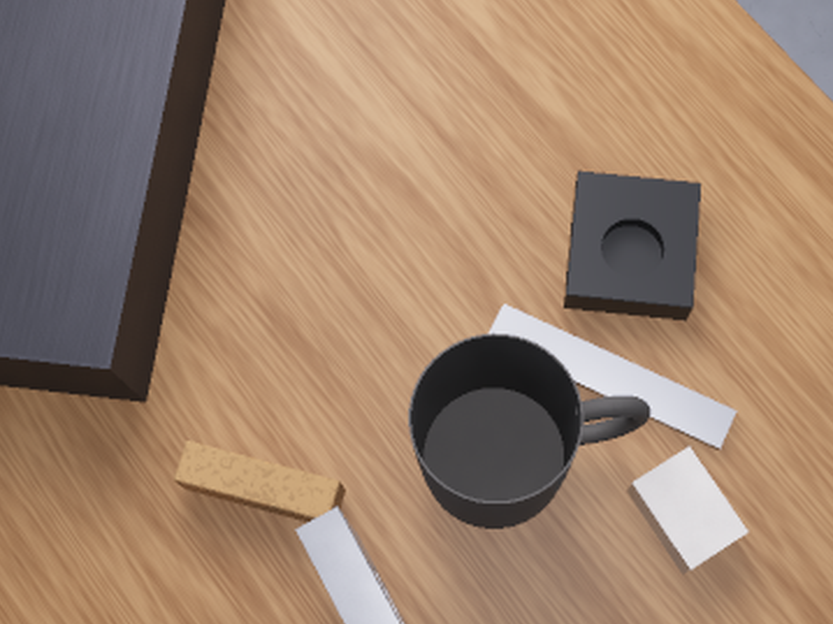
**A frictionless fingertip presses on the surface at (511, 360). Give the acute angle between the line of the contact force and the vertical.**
89 degrees.

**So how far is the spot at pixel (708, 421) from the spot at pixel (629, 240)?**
0.105 metres.

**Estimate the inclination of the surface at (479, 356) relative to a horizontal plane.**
89 degrees.

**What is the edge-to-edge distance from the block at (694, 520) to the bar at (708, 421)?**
0.011 metres.

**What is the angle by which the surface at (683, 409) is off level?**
0 degrees.

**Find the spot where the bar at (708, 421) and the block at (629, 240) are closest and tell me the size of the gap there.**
0.013 metres.

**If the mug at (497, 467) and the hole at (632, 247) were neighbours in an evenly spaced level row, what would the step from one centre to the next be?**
0.130 metres.

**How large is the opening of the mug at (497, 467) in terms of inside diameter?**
0.076 metres.

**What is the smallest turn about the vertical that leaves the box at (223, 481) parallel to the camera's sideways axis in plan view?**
16 degrees.

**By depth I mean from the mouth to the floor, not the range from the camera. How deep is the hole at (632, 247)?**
0.010 metres.

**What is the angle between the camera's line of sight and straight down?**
19 degrees.

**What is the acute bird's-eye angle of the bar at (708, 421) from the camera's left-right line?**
27 degrees.

